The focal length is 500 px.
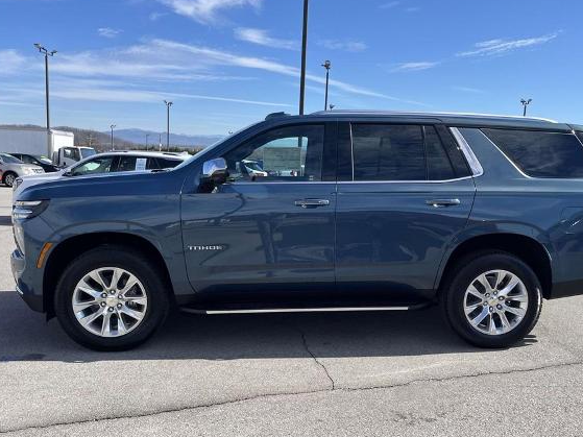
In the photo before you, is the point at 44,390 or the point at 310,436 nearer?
the point at 310,436

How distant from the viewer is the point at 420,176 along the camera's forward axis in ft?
13.5

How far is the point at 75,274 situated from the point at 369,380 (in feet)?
7.86

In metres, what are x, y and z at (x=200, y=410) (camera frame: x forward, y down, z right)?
(3.19, 1.21, -0.57)

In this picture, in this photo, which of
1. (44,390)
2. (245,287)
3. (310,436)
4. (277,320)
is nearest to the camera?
(310,436)

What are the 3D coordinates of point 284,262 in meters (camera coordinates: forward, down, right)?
(4.03, 0.35, -0.06)

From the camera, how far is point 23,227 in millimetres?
3992

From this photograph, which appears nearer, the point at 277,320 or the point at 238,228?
the point at 238,228

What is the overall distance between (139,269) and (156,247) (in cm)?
22

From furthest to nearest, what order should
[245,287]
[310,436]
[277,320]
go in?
[277,320], [245,287], [310,436]

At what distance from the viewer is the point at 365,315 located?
5057 millimetres

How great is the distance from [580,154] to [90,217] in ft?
13.4

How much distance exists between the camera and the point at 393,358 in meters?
4.02

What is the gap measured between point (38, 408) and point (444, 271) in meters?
3.15

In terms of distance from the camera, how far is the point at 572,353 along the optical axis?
412 cm

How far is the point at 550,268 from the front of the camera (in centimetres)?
418

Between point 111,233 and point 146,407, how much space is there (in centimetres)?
146

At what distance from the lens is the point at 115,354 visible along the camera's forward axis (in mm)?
4089

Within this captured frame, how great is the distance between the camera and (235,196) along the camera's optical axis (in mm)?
3973

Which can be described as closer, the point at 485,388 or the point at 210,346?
the point at 485,388

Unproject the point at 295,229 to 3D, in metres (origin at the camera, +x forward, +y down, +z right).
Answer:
(3.99, 0.09, 0.03)

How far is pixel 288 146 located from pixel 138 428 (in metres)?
2.35

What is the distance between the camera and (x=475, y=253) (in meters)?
4.16
